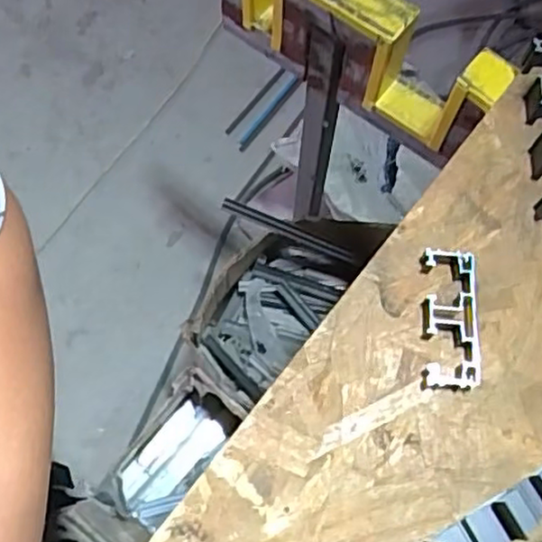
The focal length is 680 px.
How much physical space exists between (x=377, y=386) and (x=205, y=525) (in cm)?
13.7

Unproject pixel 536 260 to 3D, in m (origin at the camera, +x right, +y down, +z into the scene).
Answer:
(0.186, -0.008, 0.482)

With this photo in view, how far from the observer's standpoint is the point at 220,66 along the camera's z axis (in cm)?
157.5

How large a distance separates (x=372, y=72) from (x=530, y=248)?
223mm

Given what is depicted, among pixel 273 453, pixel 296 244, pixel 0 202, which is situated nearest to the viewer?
pixel 0 202

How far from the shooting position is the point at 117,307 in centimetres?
141.5

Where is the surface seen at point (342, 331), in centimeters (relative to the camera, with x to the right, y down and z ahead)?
(4.8, 4.0, 46.5)

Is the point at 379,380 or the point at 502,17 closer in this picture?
the point at 379,380

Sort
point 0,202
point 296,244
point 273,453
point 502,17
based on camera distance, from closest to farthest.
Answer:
point 0,202 → point 273,453 → point 296,244 → point 502,17

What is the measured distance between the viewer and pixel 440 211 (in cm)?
49.0

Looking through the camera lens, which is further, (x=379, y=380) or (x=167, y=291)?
(x=167, y=291)

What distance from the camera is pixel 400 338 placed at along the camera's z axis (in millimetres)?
464

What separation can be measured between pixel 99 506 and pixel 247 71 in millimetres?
1041

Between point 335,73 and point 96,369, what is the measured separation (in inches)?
35.69

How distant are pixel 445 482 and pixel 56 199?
125.4 centimetres

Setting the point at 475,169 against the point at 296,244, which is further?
the point at 296,244

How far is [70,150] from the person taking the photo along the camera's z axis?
159.0 centimetres

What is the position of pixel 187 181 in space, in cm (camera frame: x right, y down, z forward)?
(-18.6, -19.9, 150.3)

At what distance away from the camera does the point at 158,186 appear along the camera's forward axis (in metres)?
1.50

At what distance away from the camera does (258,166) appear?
4.831ft

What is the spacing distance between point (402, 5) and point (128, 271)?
1001mm

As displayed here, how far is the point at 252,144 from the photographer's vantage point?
1.52m

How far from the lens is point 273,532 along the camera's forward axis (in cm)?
42.6
